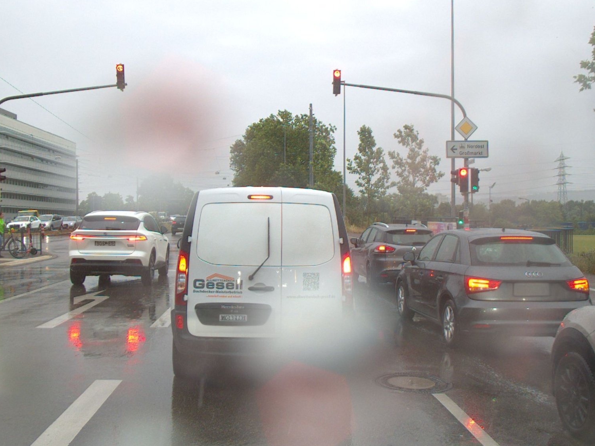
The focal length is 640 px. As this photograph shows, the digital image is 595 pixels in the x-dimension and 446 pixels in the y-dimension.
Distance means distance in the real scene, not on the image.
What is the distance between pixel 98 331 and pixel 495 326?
949 cm

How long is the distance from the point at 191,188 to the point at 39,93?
61.8ft

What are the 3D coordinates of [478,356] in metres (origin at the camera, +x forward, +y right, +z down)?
(7.28, 2.04, 1.43)

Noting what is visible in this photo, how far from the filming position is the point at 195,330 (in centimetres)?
568

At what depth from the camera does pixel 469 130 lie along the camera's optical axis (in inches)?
920

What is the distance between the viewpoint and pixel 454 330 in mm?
7783

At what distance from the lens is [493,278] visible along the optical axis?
7.44m

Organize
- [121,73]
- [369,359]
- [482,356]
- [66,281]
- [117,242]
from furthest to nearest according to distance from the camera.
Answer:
[121,73] → [66,281] → [117,242] → [482,356] → [369,359]

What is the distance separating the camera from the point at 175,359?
5622 mm

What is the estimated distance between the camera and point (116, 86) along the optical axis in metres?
22.7

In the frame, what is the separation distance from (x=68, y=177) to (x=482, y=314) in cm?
995

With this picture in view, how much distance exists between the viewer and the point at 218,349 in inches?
222

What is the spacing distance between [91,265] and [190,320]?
8950mm

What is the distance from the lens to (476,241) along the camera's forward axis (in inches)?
310

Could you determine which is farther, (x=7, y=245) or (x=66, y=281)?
(x=7, y=245)

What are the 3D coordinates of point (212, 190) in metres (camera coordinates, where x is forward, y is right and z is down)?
(5.83, -0.77, -0.28)

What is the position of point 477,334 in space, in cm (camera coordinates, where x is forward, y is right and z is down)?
(740, 207, 122)

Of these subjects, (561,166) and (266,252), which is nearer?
(266,252)

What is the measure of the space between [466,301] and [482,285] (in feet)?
0.86

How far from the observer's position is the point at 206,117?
5.59 metres

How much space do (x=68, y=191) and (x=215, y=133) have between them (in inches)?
356

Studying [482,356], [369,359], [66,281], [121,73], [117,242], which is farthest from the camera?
[121,73]
